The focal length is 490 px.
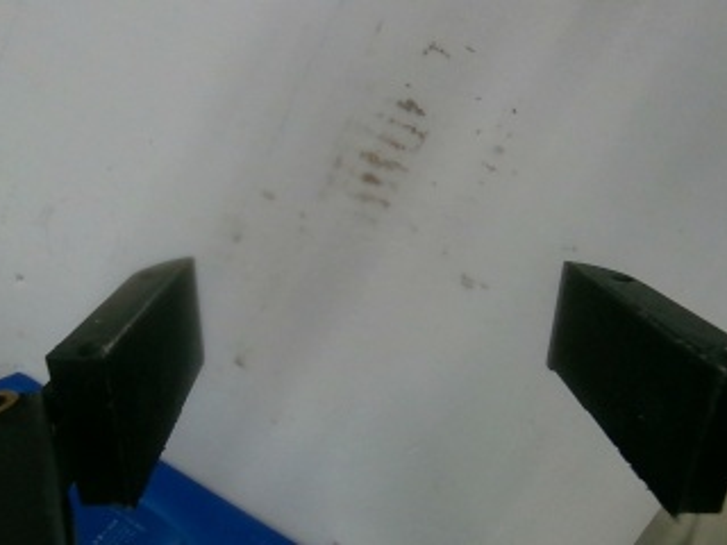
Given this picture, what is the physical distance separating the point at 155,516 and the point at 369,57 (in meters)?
0.280

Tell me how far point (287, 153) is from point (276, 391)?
143 millimetres

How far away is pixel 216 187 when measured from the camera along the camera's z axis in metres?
0.287

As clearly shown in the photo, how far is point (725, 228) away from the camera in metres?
0.276

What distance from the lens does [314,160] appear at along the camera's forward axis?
0.282 meters

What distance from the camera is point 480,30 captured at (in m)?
0.271

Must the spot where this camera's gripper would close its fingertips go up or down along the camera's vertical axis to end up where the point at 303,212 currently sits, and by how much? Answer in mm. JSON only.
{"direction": "up", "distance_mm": 42}

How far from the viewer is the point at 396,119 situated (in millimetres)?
278

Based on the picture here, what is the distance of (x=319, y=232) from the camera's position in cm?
28.6

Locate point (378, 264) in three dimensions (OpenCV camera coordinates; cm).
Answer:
(0.8, -0.5, 28.7)

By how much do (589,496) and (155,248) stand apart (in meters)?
0.296

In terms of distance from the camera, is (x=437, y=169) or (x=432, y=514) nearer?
(x=437, y=169)

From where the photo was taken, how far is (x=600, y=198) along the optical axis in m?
0.277

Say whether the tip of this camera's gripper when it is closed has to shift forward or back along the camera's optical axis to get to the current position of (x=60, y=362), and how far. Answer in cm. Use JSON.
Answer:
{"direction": "back", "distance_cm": 5.0}

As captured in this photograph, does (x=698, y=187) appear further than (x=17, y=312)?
No

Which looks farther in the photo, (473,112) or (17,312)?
(17,312)

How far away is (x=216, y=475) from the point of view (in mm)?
305

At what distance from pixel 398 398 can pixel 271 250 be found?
0.116 m

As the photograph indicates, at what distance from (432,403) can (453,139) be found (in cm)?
15.2

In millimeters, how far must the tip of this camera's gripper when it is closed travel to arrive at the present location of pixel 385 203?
176

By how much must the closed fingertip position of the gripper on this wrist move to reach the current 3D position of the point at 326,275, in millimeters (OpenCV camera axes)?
(-24, -4, 176)

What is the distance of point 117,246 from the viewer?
293mm

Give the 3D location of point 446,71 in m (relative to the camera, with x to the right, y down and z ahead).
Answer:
(0.045, -0.111, 0.274)

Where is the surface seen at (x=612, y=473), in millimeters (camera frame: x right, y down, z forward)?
(142, 116, 293)
